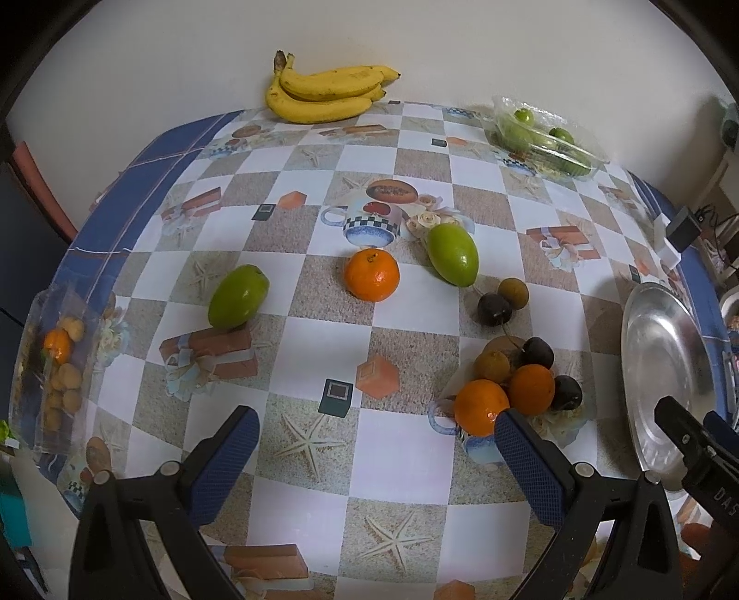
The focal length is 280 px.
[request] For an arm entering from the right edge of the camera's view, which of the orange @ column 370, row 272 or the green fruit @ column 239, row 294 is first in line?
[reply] the orange
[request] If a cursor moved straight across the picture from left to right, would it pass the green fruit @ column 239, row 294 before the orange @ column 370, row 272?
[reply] yes
